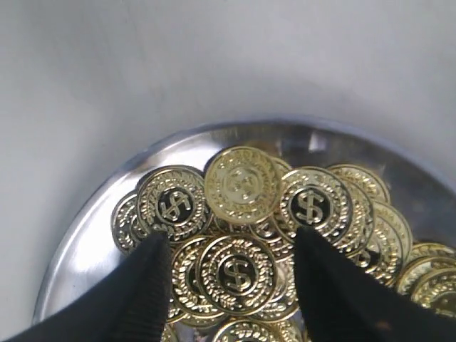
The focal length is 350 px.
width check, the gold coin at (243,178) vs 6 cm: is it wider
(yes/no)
no
